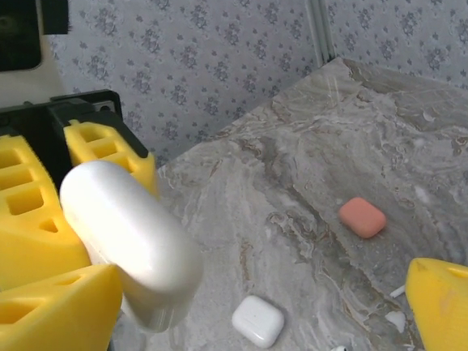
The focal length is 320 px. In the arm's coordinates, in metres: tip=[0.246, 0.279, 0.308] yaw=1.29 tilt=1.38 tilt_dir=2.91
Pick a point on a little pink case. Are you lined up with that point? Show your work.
Little pink case: pixel (361, 216)
Spot straight below the gripper: below the image
Offset right in the image ≈ 0.064 m
Offset up in the image ≈ 0.234 m
Image right, in the arm's axes = (cos(yaw), sin(yaw)) = (cos(1.29), sin(1.29)) = (0.277, 0.961)
Image up, in the arm's axes = (-sin(yaw), cos(yaw)) = (-0.961, 0.277)
Move = offset right · image right + offset up · image up = 0.064 · (0.277, 0.961) + 0.234 · (-0.961, 0.277) = (-0.207, 0.126) m
Goal = tip + move = (0.246, 0.279) + (-0.207, 0.126) = (0.039, 0.405) m
Length of the move = √((-0.207)² + 0.126²) = 0.242 m
Lined up (within 0.02 m)? 0.242 ≥ 0.02, so no
